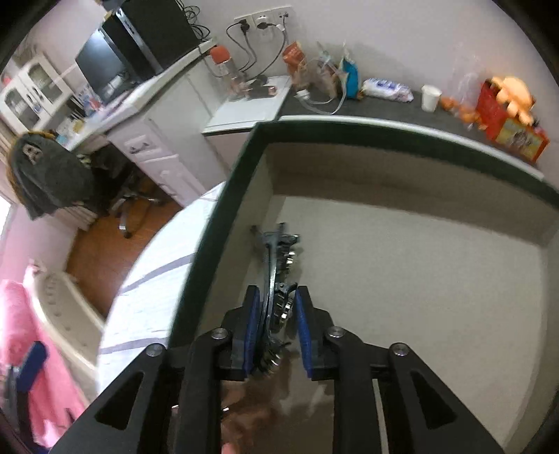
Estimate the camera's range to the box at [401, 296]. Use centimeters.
Approx. 11.2 centimeters.
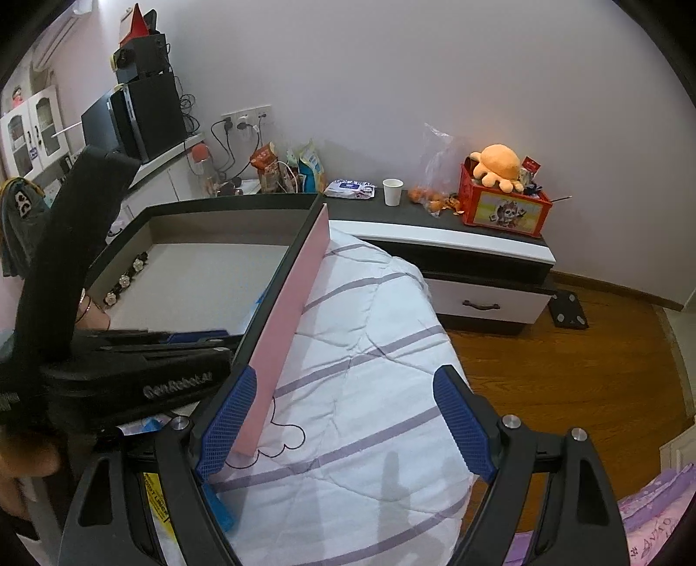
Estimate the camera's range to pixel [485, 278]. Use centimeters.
Approx. 82.7 centimeters.
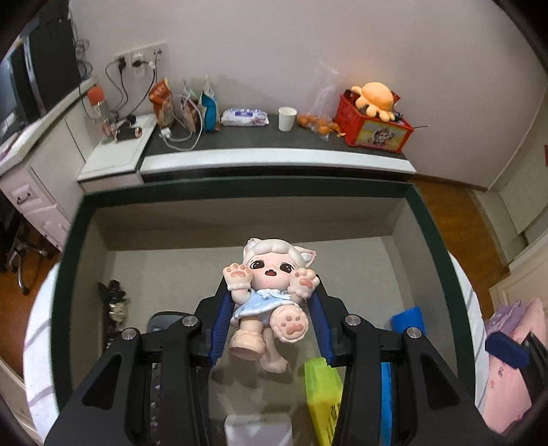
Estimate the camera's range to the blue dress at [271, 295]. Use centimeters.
Approx. 9.3 centimeters.
